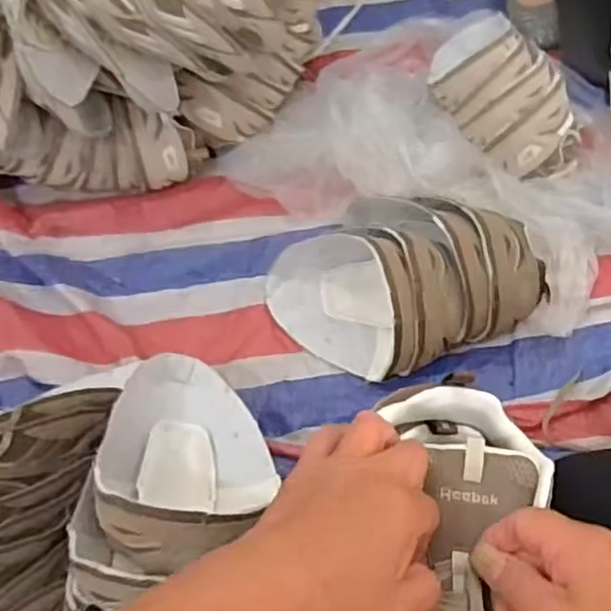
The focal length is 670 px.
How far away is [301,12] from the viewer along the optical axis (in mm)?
1063

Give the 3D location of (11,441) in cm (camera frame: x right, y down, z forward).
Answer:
(-27.3, 13.4, 69.8)

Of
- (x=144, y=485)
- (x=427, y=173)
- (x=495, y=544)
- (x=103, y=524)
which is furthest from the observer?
(x=427, y=173)

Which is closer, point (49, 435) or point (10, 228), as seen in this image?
point (49, 435)

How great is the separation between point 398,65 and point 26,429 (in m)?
0.746

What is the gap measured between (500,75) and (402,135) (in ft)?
0.618

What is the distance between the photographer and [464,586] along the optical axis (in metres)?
0.348

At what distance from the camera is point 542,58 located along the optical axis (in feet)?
2.965

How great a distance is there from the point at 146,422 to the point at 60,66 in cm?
42.9

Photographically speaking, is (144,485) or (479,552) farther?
(144,485)

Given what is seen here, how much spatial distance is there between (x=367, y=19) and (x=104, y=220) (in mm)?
554

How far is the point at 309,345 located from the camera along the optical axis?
2.904 feet

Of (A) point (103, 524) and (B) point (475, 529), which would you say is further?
(A) point (103, 524)

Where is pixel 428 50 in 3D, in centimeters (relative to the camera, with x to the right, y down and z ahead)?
(20.8, -41.1, 109.0)

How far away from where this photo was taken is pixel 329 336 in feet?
2.880

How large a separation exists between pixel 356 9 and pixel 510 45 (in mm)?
382

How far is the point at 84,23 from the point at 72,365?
0.405 meters

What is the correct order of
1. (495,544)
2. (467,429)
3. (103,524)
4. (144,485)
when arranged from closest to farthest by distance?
(495,544)
(467,429)
(103,524)
(144,485)

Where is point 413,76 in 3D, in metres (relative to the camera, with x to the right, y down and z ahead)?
(0.175, -0.353, 1.043)

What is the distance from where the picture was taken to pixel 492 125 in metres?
0.912

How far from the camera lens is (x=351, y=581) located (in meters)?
0.289

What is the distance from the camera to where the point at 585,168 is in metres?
0.897

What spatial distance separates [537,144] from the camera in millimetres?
882
